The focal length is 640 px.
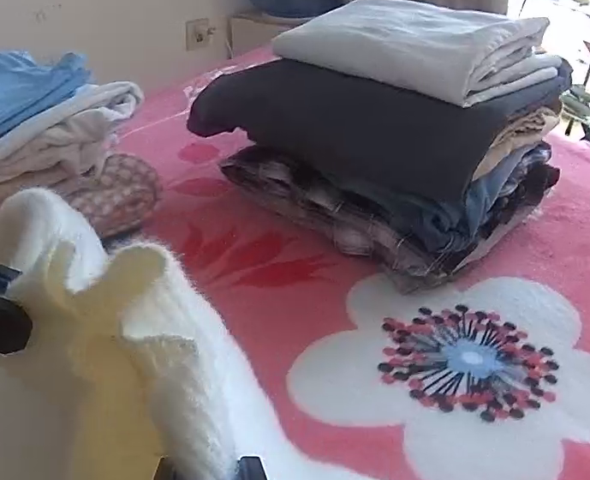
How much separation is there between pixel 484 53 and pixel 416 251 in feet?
0.553

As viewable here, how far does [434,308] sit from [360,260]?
8.6cm

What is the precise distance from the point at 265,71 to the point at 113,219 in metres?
0.188

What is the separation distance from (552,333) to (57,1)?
1.375m

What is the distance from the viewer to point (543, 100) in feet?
1.715

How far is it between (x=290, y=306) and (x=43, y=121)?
236mm

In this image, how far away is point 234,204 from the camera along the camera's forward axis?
624mm

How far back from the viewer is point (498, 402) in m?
0.417

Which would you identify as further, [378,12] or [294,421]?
[378,12]

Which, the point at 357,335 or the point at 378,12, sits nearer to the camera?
the point at 357,335

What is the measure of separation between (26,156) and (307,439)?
285 millimetres

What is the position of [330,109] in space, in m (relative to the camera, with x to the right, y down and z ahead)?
(0.030, -0.107, 0.515)

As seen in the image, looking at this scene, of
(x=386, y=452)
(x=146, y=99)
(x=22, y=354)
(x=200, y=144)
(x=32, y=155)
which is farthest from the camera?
(x=146, y=99)

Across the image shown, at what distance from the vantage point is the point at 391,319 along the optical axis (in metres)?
0.493

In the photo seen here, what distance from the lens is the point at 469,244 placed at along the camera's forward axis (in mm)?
497

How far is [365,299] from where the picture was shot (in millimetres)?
512

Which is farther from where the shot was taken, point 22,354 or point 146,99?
point 146,99

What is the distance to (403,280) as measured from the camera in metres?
0.535

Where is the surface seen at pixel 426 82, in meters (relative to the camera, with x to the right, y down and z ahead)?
(0.103, -0.122, 0.479)

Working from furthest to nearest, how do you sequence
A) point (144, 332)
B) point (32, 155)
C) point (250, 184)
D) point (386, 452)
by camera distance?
point (250, 184), point (32, 155), point (386, 452), point (144, 332)

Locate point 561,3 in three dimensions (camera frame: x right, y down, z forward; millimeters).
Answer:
(933, -833, 1974)

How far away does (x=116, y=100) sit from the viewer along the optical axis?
1.580 ft

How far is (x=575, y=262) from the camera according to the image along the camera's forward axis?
22.42 inches
